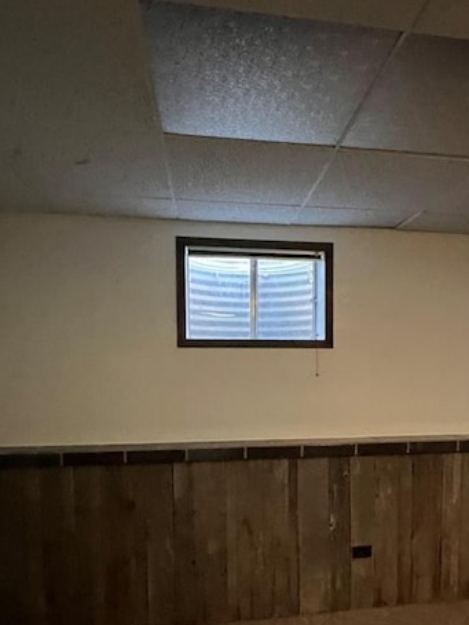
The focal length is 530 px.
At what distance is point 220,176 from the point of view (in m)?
2.48

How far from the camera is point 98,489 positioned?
2813 millimetres

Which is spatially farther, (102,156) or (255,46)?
(102,156)

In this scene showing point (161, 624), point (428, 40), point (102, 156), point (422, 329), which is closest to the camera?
point (428, 40)

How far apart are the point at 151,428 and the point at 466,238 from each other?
229 cm

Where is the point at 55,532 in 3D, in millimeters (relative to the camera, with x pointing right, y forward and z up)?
(-954, 2757, -1183)

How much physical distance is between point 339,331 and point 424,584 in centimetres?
165

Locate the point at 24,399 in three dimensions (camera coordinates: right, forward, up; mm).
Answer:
(-1158, 3005, -508)

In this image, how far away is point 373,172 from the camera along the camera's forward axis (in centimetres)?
237

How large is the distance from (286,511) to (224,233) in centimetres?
166

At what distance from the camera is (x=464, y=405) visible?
3.22 metres

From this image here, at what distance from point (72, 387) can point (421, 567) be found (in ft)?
7.66

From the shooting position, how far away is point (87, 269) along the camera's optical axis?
311cm

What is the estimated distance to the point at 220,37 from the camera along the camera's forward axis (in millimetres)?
1499

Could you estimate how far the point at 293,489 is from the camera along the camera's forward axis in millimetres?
2902

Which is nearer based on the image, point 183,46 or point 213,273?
point 183,46

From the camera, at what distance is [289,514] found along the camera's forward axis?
2.88m

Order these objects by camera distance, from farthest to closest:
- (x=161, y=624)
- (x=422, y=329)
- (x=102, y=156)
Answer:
(x=422, y=329) > (x=161, y=624) > (x=102, y=156)

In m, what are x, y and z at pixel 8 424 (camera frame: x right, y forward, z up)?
(-1.24, 2.98, -0.64)

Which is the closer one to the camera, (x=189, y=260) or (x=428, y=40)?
(x=428, y=40)

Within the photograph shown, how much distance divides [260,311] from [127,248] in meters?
0.84

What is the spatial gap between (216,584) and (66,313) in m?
1.74

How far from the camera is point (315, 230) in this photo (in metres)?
3.26
